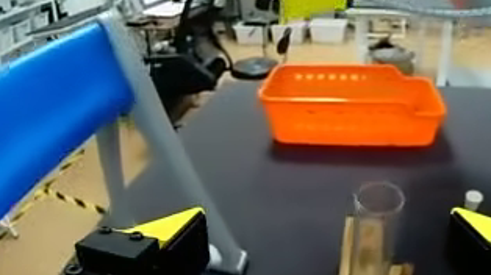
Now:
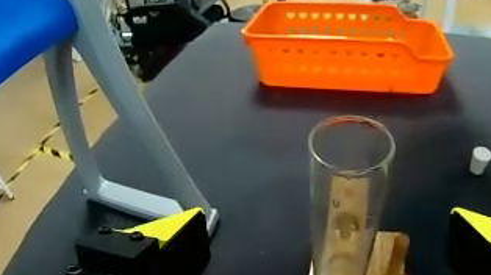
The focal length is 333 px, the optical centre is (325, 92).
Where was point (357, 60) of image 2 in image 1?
[361, 118]
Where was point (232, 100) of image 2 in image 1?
[249, 156]
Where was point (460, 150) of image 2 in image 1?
[454, 194]
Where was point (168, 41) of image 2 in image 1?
[171, 93]
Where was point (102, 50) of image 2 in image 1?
[155, 120]
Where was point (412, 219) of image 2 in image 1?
[414, 254]
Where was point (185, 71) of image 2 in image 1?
[202, 127]
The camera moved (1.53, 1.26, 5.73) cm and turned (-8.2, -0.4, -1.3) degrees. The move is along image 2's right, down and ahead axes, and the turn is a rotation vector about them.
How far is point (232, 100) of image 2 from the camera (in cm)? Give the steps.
Match in image 1: (249, 156)
Lens distortion: small
Without the rotation = (249, 156) rotated by (8.2, 0.4, 1.3) degrees = (252, 106)
Disparity in x = 252 - 232 = 20 px
Pixels from centre = 252 - 325 = -73 px
Depth = (focal length * move right - pixels from centre * move ahead) / disparity = (333 * 1.53 - (-73) * 5.73) / 20 = (509.49 - (-418.29)) / 20 = 927.78 / 20 = 46.4 cm
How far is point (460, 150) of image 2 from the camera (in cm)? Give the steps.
Match in image 1: (454, 194)
Lens distortion: too large to triangulate
Depth: about 37.1 cm
